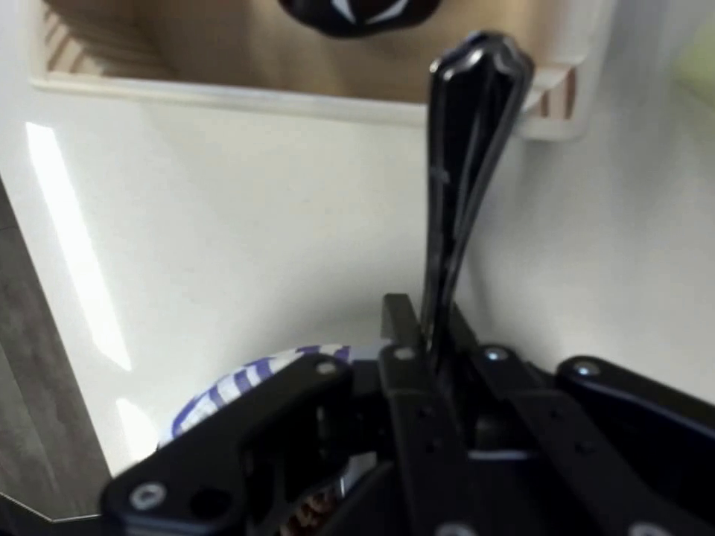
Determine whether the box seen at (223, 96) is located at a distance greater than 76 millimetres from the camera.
Yep

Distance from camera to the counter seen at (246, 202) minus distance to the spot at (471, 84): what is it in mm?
About 74 millimetres further away.

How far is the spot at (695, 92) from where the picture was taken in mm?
Around 187 millimetres.

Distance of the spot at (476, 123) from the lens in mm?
128 millimetres or so.

